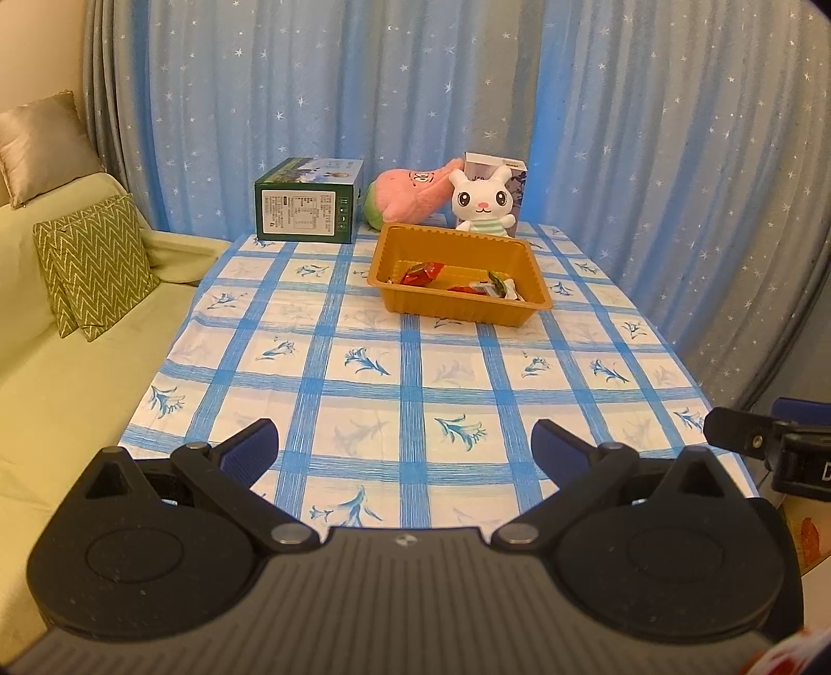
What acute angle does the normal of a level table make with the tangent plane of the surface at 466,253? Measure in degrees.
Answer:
8
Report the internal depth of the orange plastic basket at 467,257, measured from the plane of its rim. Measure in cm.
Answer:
6
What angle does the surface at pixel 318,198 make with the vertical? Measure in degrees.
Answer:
4
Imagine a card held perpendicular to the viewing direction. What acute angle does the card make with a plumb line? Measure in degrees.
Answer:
38
